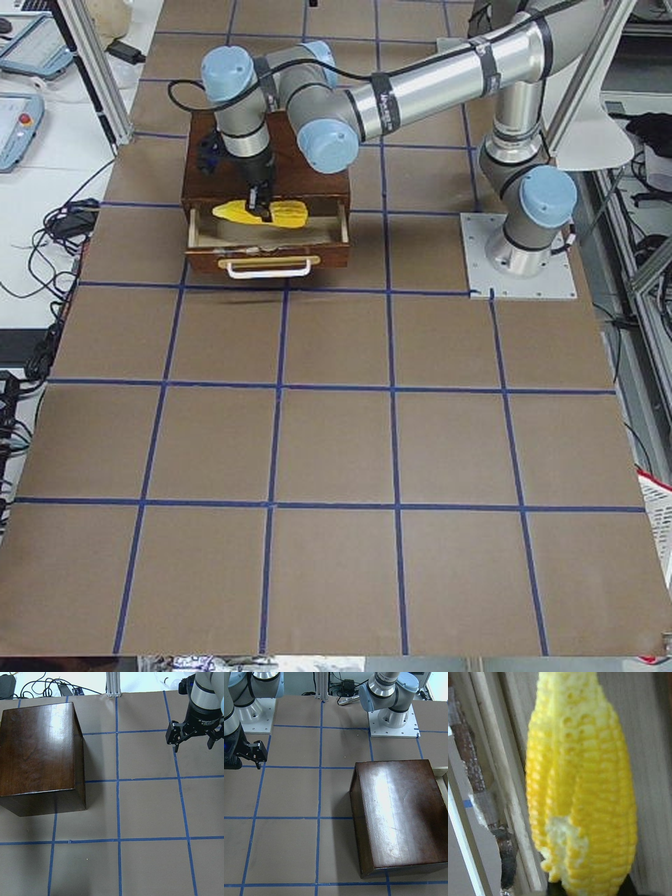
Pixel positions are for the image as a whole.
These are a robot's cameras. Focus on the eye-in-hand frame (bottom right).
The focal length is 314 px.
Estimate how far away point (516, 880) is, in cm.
20.3
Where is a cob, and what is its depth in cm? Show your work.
Position in the image: (580, 805)
Edge pixels: (526, 779), (632, 777)
Apparent span = sqrt((632 - 526)**2 + (779 - 777)**2) = 106 px
Real span ~ 4.2 cm
Distance = focal length * real span / apparent span = 314 * 4.2 / 106 = 12.4 cm
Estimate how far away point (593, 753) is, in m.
0.12
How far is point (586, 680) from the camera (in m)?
0.12
